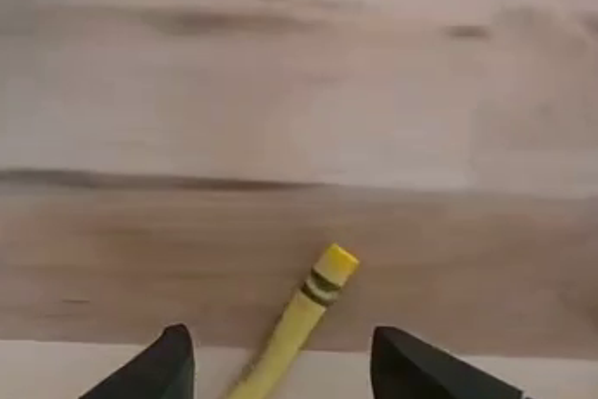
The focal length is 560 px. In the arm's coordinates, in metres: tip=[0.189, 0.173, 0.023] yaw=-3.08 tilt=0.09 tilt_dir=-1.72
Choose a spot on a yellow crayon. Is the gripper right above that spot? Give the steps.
Yellow crayon: at (329, 273)
Spot straight below the gripper: (278, 289)
Error right in the picture ≈ 0.013 m
Error up in the picture ≈ 0.004 m
Picture right, in the arm's axes = (cos(yaw), sin(yaw)) = (cos(-3.08), sin(-3.08)) = (-0.998, -0.062)
Picture up, in the arm's axes = (-sin(yaw), cos(yaw)) = (0.062, -0.998)
Move = error right · picture right + error up · picture up = 0.013 · (-0.998, -0.062) + 0.004 · (0.062, -0.998) = (-0.013, -0.005) m
Target = tip + move = (0.189, 0.173) + (-0.013, -0.005) = (0.176, 0.168) m
Length of the move = √((-0.013)² + (-0.005)²) = 0.014 m
Lined up (within 0.02 m)? 0.014 < 0.02, so yes
